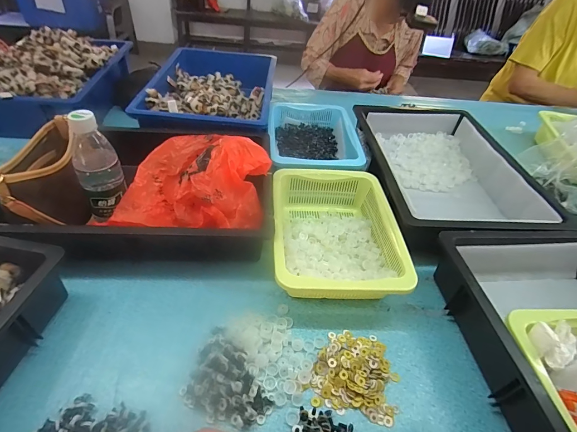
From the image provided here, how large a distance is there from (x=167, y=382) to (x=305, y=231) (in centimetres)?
32.3

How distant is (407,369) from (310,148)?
54.7cm

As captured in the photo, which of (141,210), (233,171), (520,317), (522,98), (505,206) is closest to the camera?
(520,317)

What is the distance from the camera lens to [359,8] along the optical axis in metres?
1.246

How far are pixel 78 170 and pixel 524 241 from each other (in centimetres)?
71.7

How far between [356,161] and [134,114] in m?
0.509

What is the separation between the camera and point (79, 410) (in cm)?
36.3

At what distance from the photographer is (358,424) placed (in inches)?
15.60

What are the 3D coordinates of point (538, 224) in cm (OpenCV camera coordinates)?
(42.5, 1.4, 57.1)

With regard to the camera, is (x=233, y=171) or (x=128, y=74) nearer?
(x=233, y=171)

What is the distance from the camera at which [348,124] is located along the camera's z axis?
825mm

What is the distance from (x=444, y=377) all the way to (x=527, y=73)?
1374 mm

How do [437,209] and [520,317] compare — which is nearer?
[520,317]

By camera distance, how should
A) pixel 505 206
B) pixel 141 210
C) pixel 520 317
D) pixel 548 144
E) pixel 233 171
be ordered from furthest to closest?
pixel 548 144
pixel 505 206
pixel 233 171
pixel 141 210
pixel 520 317

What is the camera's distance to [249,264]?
0.559 m

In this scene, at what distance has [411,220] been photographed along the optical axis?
552mm

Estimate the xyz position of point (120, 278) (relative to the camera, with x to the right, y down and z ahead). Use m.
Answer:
(-0.270, 0.100, 0.506)

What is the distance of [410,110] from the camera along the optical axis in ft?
3.201

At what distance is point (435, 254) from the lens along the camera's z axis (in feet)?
1.917

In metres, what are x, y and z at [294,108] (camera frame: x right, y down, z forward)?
(0.016, -0.301, 0.902)

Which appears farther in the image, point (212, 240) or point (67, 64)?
point (67, 64)

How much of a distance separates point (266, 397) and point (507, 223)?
1.566ft

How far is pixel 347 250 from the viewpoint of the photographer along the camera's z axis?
583 millimetres
